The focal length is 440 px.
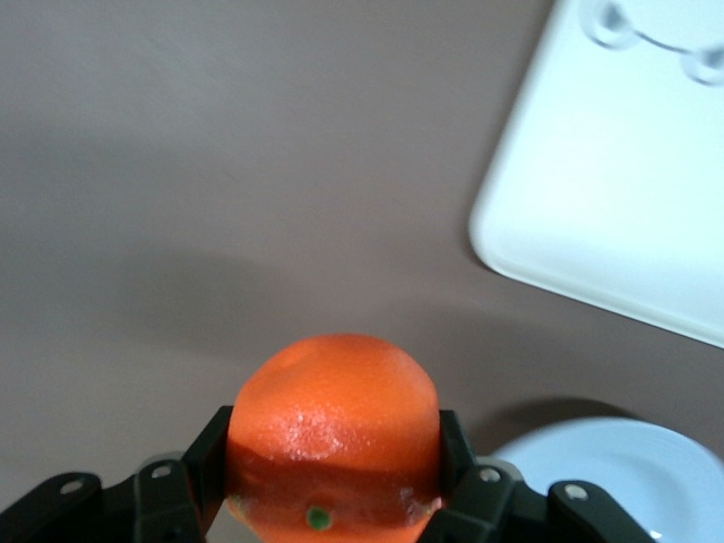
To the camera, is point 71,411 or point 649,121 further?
point 71,411

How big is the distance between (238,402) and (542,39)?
275 millimetres

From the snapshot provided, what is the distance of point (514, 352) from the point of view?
12.81 inches

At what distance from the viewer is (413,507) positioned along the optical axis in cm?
12.6

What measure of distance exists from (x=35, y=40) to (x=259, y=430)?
301 mm

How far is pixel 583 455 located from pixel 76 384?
0.395 metres

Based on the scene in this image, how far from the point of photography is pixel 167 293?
317 mm

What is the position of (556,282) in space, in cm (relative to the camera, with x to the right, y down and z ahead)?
(13.3, 0.4, 30.5)

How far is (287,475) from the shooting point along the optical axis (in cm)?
12.4

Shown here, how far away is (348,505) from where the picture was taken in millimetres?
123

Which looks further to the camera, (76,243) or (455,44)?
(76,243)

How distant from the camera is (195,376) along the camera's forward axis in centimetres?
33.4

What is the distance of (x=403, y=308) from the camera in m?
0.318

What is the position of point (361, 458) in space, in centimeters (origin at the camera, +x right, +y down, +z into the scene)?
(-0.1, 5.1, 12.3)

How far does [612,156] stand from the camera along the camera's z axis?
0.285 meters

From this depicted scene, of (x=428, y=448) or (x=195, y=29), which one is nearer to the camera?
(x=428, y=448)

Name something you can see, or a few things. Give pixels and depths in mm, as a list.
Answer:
- orange (334,390): 130 mm

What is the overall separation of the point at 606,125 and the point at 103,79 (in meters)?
0.326
